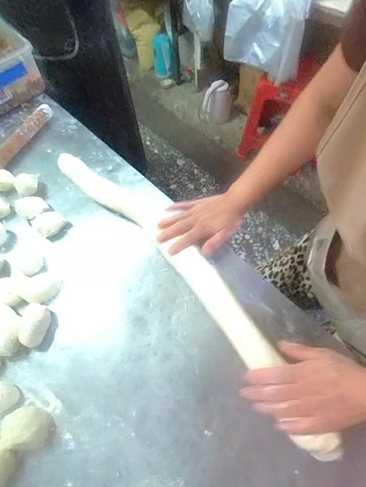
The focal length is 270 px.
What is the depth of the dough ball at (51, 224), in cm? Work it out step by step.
Opposite edges: (37, 232), (61, 214)
Real span ~ 6.0 cm
Span in the image = sqrt((61 - 37)**2 + (232 - 214)**2) = 30 px
Distance = focal length * real span / span in the image = 270 * 6.0 / 30 = 54.0 cm
